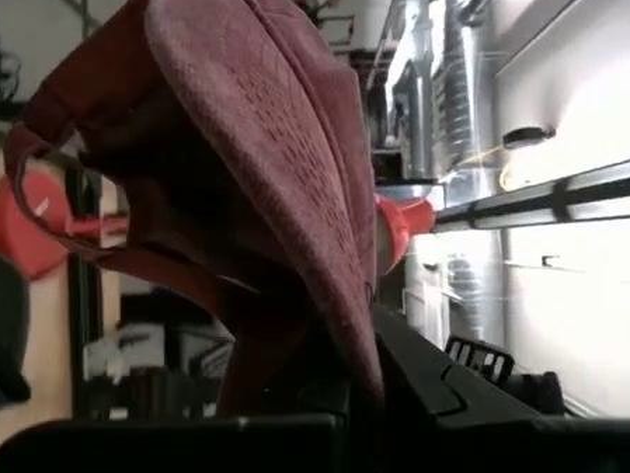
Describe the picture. A dark red cap is held up close to the camera by a dark gripper, with a cluttered, blurry indoor space behind it.
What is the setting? It looks like a cluttered indoor workspace or lab.
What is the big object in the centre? A dark red cap
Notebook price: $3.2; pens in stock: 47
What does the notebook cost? The notebook costs $3.2.
what is distance of the point at (591, 61) to the camera
Use meters. Round it. 3.2
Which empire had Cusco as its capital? The Inca Empire had Cusco as its capital.
